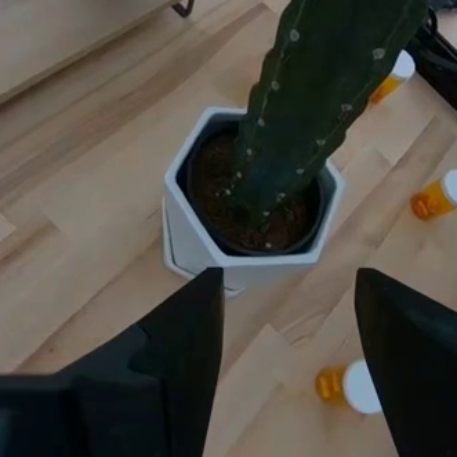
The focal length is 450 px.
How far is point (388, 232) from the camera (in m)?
0.546
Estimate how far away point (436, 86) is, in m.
0.656
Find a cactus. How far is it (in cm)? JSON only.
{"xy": [354, 15], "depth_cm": 18.5}
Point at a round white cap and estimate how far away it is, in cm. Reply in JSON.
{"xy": [359, 392], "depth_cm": 39.5}
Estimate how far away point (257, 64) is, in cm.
56.3
